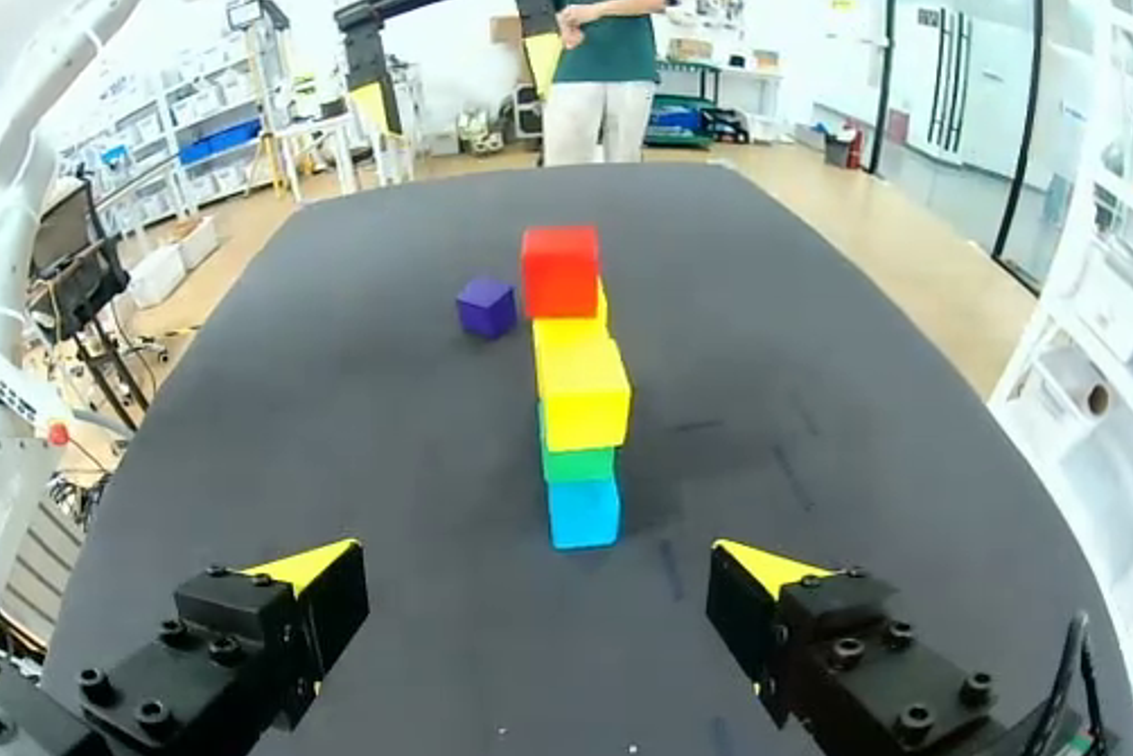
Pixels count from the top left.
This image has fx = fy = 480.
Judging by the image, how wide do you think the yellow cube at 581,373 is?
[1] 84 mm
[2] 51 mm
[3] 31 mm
3
